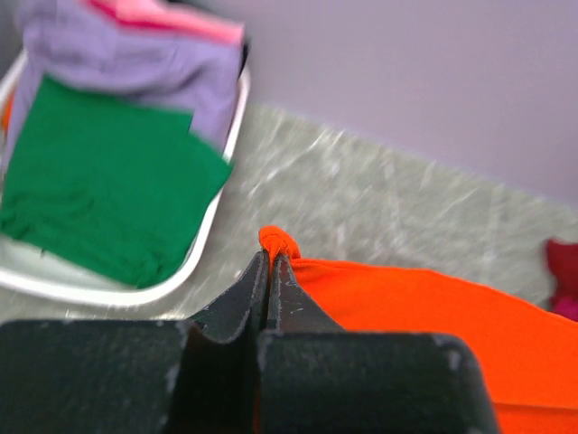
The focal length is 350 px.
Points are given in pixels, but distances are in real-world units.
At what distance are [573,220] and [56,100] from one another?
0.879m

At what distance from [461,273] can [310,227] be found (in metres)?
0.262

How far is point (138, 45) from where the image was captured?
361 millimetres

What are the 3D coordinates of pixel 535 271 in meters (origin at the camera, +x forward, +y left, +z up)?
(0.614, -0.434, -0.092)

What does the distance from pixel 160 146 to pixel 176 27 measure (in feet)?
0.439

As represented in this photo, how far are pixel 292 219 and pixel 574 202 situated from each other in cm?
59.1

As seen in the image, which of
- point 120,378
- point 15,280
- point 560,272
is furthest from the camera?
point 560,272

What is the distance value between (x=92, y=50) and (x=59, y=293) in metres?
0.233

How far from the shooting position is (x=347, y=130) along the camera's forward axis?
0.595 metres

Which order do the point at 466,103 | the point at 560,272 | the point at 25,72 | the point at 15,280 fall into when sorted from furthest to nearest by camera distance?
the point at 560,272
the point at 466,103
the point at 25,72
the point at 15,280

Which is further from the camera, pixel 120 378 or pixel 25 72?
pixel 25 72

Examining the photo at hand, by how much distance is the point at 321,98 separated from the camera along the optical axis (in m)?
0.541

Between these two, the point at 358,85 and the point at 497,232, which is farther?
the point at 497,232

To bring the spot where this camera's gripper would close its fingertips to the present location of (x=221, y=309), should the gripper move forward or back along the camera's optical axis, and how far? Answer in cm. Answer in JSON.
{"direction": "back", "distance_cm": 6.2}

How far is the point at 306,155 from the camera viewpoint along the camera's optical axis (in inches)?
21.78

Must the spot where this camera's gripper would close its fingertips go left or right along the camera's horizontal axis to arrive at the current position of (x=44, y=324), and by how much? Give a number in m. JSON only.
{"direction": "left", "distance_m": 0.018}

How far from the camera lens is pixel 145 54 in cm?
36.3

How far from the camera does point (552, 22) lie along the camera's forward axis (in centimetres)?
39.2

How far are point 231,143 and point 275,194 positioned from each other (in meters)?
0.118

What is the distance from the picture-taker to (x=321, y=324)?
0.034 meters

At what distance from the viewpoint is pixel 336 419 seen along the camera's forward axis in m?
0.029

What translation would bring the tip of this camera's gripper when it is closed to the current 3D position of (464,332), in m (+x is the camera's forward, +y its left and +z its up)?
(0.161, -0.163, -0.082)

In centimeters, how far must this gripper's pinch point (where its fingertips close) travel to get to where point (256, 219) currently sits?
34.4

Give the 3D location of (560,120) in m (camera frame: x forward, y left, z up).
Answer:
(0.513, -0.400, 0.145)

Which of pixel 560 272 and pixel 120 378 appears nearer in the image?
pixel 120 378

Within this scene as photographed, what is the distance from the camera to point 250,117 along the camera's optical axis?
0.546m

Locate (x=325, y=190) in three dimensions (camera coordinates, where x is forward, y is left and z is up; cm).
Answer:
(54.2, -5.8, 4.4)
